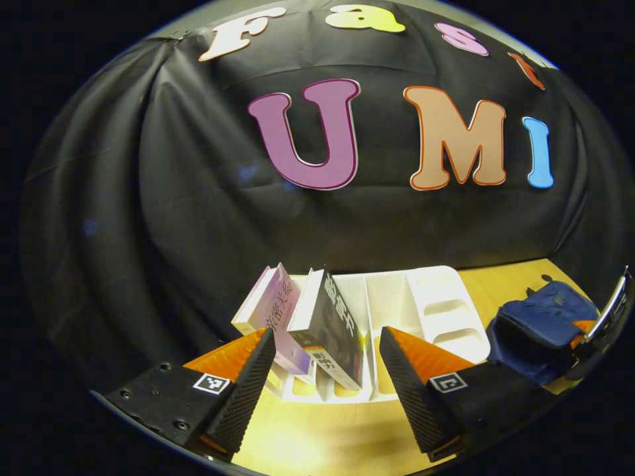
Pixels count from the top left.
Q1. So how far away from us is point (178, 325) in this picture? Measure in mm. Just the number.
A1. 522

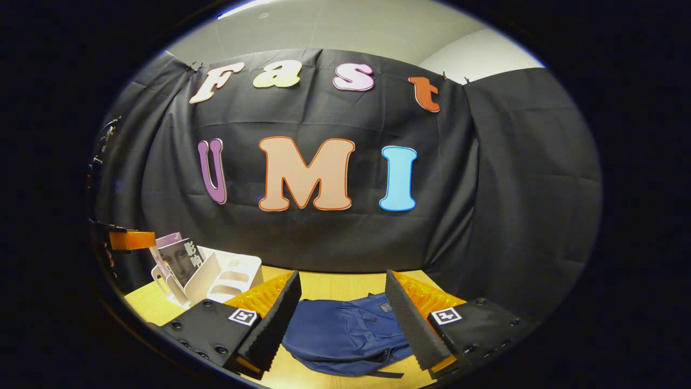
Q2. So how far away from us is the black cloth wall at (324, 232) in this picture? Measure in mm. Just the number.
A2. 677

